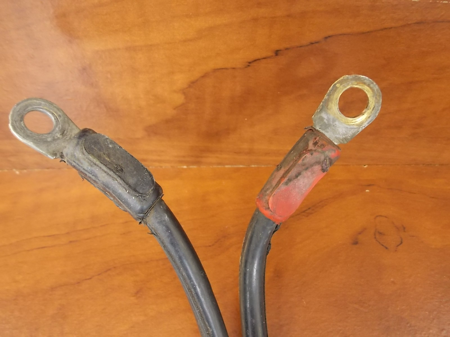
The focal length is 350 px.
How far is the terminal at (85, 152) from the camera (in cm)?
13.6
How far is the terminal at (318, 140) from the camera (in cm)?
12.6
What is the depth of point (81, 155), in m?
0.130
